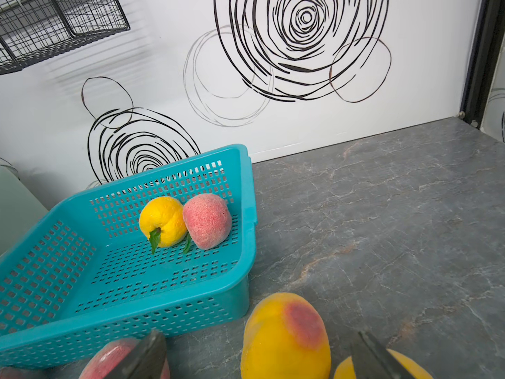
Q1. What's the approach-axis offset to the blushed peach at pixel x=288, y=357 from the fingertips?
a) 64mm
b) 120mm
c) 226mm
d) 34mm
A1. d

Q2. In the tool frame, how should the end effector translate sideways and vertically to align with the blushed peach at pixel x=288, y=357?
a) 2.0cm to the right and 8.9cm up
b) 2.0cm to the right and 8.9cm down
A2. b

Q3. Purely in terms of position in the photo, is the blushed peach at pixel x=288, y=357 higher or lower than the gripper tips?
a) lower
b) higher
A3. a

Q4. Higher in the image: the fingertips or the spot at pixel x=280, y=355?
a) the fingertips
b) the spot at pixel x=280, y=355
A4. a

